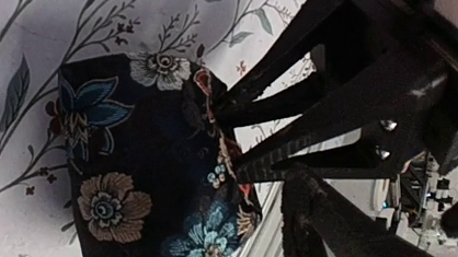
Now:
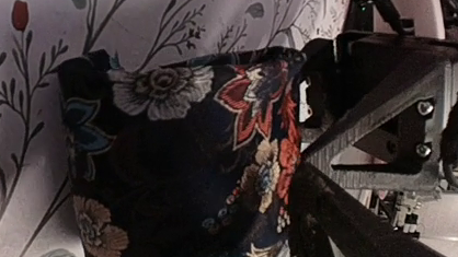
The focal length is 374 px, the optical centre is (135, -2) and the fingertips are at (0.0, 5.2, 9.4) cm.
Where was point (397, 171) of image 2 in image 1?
[362, 166]
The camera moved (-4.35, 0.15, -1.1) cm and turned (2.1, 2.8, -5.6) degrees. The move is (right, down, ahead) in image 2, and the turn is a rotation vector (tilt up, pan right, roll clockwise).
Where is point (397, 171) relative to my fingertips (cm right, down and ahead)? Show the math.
Same point in image 1: (362, 166)
Lens distortion: too large to triangulate
Estimated depth ~ 12.8 cm
Right of the camera ~ 11.8 cm
Down from the camera ~ 7.8 cm
From the fingertips = (right, down, depth) - fingertips = (11.8, 7.8, 12.8) - (0.0, 5.2, 9.4) = (11.8, 2.6, 3.4) cm
If I closed now, would that point be between the fingertips? no
